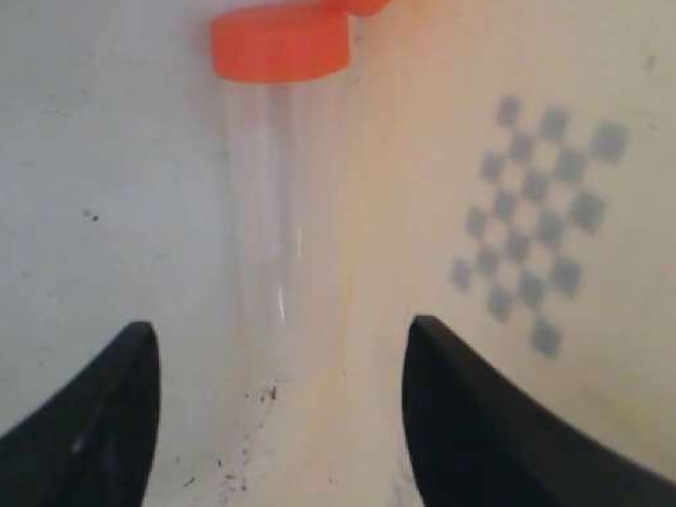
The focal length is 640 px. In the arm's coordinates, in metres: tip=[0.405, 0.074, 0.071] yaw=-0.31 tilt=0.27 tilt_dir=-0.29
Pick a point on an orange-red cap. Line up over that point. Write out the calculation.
Orange-red cap: at (281, 44)
Going straight down, the gripper lands at: (207, 210)
Gap right in the picture ~ 0.017 m
Gap up in the picture ~ 0.051 m
Picture right, in the arm's axes = (cos(yaw), sin(yaw)) = (cos(-0.31), sin(-0.31)) = (0.952, -0.305)
Picture up, in the arm's axes = (-sin(yaw), cos(yaw)) = (0.305, 0.952)
Move = gap right * picture right + gap up * picture up = 0.017 * (0.952, -0.305) + 0.051 * (0.305, 0.952) = (0.032, 0.043) m
Goal = tip + move = (0.405, 0.074) + (0.032, 0.043) = (0.437, 0.117) m
Distance to move = sqrt(0.032**2 + 0.043**2) = 0.054 m
Lined up to begin with (within 0.02 m)? 0.054 >= 0.02, so no
